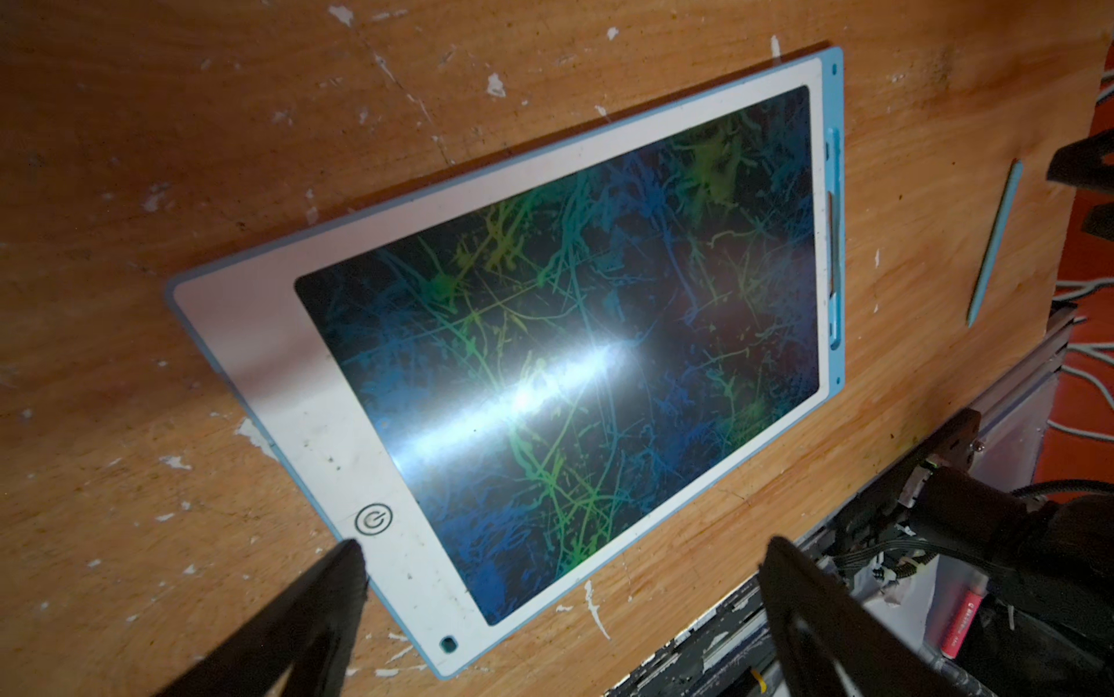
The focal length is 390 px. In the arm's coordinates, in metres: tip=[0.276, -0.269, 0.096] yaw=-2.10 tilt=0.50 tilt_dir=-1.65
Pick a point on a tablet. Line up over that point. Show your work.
Tablet: pixel (508, 359)
Spot straight below the gripper: (479, 427)
Gap right in the picture ~ 0.013 m
Gap up in the picture ~ 0.026 m
Picture right, in the arm's axes = (cos(yaw), sin(yaw)) = (cos(-2.10), sin(-2.10)) = (-0.505, -0.863)
Picture up, in the arm's axes = (-sin(yaw), cos(yaw)) = (0.863, -0.505)
Move = gap right * picture right + gap up * picture up = 0.013 * (-0.505, -0.863) + 0.026 * (0.863, -0.505) = (0.016, -0.024) m
Target = tip + move = (0.276, -0.269) + (0.016, -0.024) = (0.292, -0.293) m
Distance to move = sqrt(0.016**2 + (-0.024)**2) = 0.029 m
Lined up before moving (within 0.02 m)? 0.029 >= 0.02, so no
